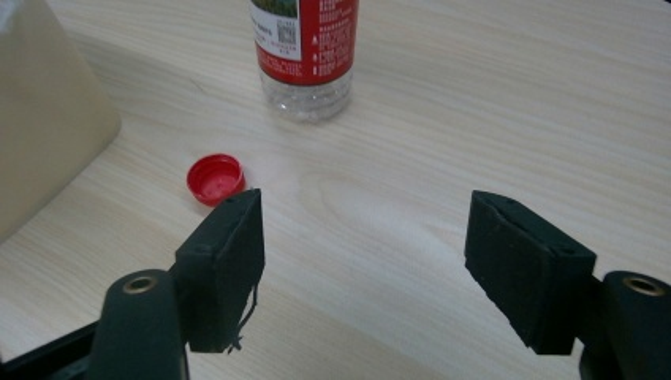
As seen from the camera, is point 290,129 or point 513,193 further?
point 290,129

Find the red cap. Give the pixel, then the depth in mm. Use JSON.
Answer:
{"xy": [216, 178], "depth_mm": 212}

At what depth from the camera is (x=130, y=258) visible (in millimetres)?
185

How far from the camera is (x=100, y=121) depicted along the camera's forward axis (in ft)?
0.71

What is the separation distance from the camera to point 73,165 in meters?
0.21

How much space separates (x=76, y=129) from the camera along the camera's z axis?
0.20 m

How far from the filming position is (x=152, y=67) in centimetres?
27.4

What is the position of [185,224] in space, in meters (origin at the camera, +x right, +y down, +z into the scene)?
(-0.085, 0.020, 0.197)

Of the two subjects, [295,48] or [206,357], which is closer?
[206,357]

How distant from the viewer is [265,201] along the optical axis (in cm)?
20.5

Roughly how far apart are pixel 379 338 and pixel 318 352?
1.15 inches

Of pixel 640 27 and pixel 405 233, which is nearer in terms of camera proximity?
pixel 405 233

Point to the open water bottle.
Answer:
(306, 48)

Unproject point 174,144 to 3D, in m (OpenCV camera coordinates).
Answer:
(-0.107, -0.030, 0.229)

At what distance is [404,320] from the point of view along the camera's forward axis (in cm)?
16.8

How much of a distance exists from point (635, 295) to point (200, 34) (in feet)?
1.09

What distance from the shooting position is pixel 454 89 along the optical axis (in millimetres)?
261

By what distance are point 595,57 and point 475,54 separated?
10.0 centimetres

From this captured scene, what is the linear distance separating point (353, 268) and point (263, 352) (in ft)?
0.20
